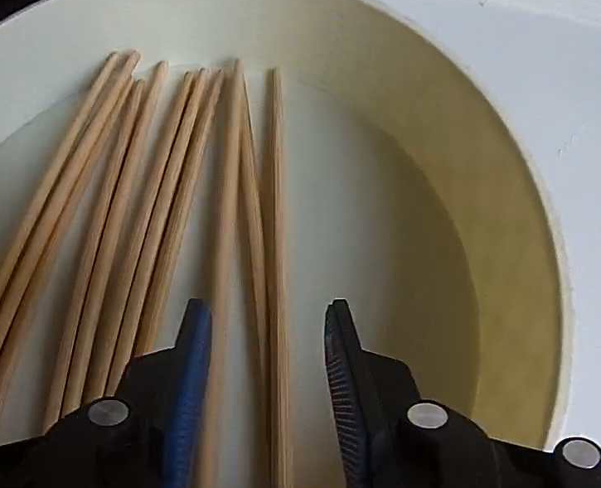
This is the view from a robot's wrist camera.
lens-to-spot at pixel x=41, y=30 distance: 20.3 centimeters
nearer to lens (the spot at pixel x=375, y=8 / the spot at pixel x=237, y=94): the spot at pixel x=375, y=8
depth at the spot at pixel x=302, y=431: 16.8 centimeters
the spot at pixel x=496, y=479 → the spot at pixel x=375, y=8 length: 16.3 centimeters
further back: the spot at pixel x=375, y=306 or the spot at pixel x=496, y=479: the spot at pixel x=375, y=306
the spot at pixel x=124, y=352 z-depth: 17.8 centimeters
